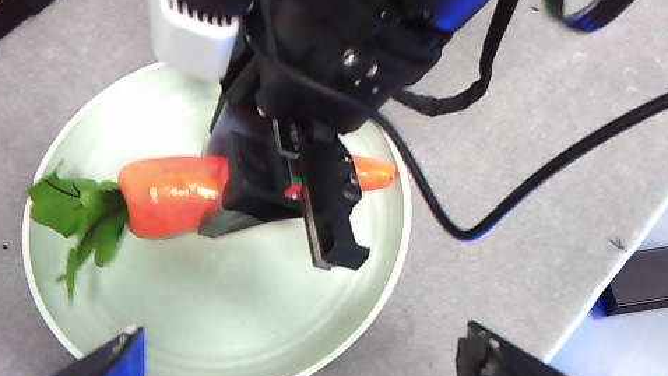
If the robot moves its gripper to the right, does the gripper move away from the carrot?
A: Yes
B: No
A: Yes
Along the gripper's pointing axis, does a displacement of 10 cm leave the fingertips short of the plane level with the carrot?
A: Yes
B: No
A: Yes
